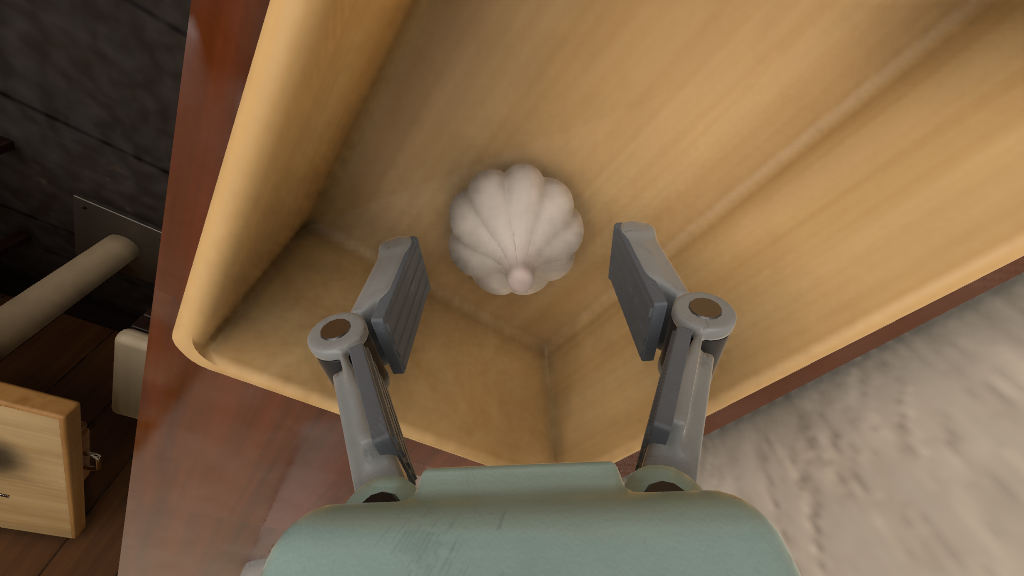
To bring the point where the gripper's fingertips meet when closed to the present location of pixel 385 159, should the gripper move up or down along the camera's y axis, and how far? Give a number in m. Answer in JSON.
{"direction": "up", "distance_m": 0.046}

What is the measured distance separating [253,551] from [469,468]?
0.614 metres

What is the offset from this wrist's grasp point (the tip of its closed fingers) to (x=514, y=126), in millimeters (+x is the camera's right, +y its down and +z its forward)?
(-1, -56, 8)

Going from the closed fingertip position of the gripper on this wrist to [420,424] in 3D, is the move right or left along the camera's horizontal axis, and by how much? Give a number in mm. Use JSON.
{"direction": "left", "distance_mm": 37}

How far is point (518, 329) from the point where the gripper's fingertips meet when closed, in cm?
8.5

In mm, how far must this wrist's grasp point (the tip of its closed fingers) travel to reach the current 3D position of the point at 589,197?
53

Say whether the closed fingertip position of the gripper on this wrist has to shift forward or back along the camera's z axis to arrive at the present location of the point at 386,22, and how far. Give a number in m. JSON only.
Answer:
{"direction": "back", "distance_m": 0.033}

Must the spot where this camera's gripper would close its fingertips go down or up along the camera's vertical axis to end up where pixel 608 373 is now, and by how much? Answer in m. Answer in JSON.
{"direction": "down", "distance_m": 0.046}

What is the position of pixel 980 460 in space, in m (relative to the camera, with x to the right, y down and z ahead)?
(0.242, 0.089, 0.195)

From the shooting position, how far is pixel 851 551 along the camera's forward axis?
0.220m

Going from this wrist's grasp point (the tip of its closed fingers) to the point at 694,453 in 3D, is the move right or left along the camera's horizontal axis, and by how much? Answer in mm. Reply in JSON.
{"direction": "right", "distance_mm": 35}

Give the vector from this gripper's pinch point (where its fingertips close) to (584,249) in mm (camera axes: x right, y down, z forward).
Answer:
(33, -12, 45)

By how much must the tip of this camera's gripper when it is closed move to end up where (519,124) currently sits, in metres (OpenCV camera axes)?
(0.001, -0.056, 0.008)

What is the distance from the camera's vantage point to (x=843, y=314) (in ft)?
0.362

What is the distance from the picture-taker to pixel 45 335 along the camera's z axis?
1.254m

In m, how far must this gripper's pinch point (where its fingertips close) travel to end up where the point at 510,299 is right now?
0.066

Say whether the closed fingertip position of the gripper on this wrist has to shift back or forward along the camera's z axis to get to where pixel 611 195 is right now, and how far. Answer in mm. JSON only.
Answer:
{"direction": "forward", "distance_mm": 27}

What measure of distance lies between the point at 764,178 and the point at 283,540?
189 mm

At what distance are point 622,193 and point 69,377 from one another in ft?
6.069

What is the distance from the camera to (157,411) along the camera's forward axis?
0.280 metres
